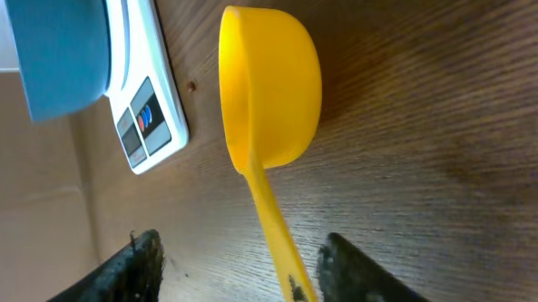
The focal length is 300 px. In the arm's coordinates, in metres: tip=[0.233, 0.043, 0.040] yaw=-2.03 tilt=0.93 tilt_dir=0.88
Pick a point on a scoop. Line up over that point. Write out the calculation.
Scoop: at (270, 82)
Spot straight below the gripper: (346, 201)
Error right in the image ≈ -0.006 m
Error up in the image ≈ 0.051 m
Image right, in the arm's axes = (cos(yaw), sin(yaw)) = (cos(-2.03), sin(-2.03)) = (-0.443, -0.896)
Image up, in the arm's axes = (-sin(yaw), cos(yaw)) = (0.896, -0.443)
Move = error right * image right + error up * image up = -0.006 * (-0.443, -0.896) + 0.051 * (0.896, -0.443) = (0.048, -0.017) m
New position = tip + move = (0.233, 0.043) + (0.048, -0.017) = (0.281, 0.026) m
Distance to move = sqrt(0.048^2 + (-0.017)^2) = 0.051 m
Already lined up (within 0.02 m)? 0.051 >= 0.02, so no
